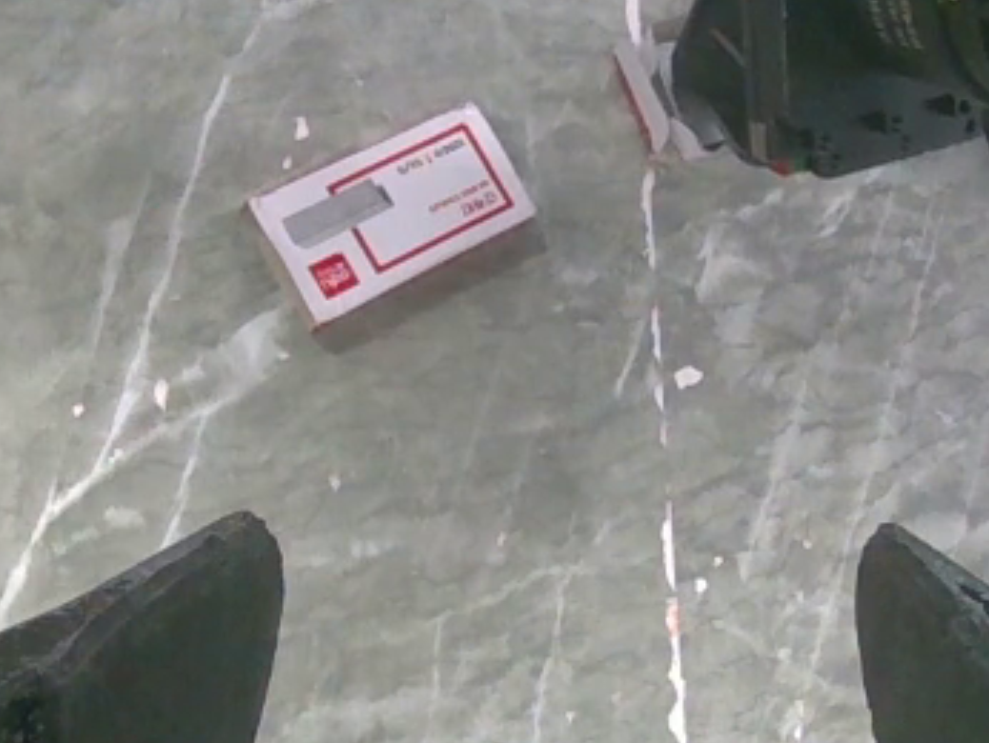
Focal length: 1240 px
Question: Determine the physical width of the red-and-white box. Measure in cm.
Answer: The physical width of the red-and-white box comes out to 3.7 centimeters.

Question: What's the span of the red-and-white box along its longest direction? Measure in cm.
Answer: The overall length of the red-and-white box works out to 6.9 centimeters.

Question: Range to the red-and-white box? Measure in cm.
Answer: The distance from the camera to the red-and-white box is 33.0 centimeters.

